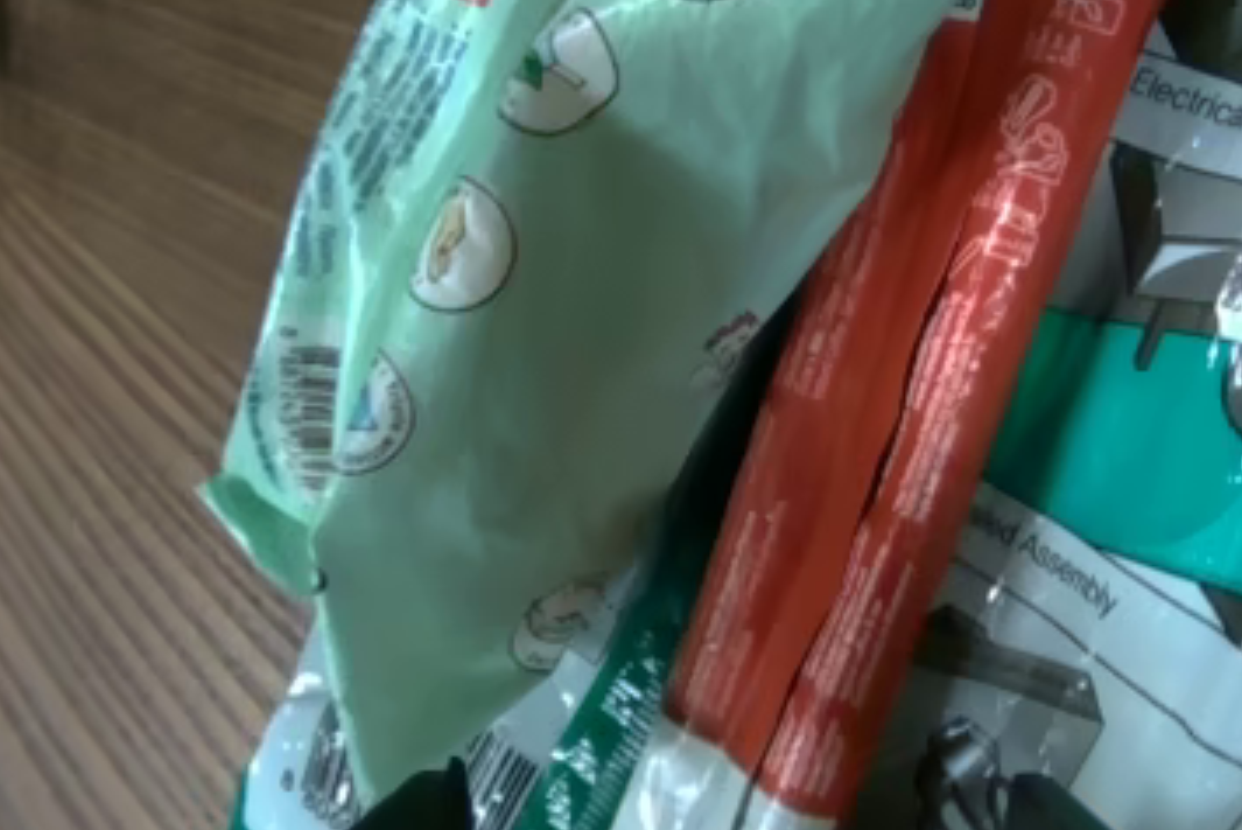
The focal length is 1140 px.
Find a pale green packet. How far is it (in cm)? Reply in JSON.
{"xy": [572, 208], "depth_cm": 10.3}
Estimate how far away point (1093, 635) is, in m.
0.11
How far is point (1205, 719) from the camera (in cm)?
10.5
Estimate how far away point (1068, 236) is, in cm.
11.0
